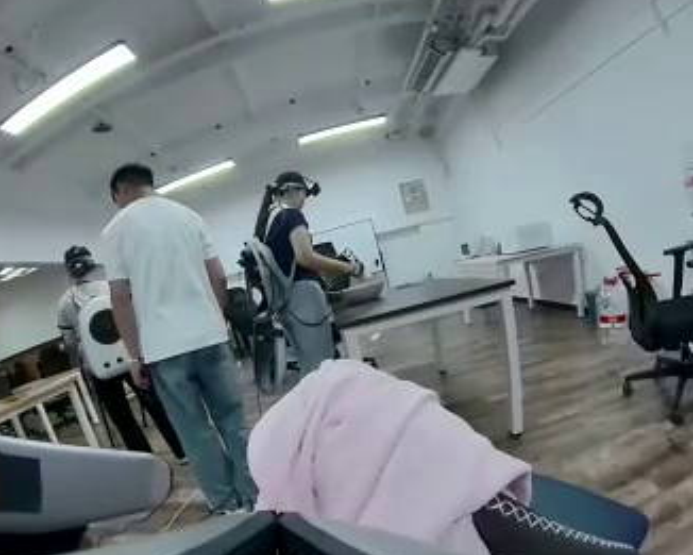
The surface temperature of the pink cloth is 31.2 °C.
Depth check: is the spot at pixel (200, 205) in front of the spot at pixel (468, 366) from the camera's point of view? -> no
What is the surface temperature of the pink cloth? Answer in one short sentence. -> The pink cloth's surface temperature is 31.2 °C.
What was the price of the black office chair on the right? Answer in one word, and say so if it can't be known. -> Unknown
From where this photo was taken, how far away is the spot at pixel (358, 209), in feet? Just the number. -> 17.6
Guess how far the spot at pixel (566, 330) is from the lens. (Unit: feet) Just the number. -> 8.8
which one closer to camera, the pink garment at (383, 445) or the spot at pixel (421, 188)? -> pink garment at (383, 445)
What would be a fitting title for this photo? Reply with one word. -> Workroom
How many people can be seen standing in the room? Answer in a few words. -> Three people
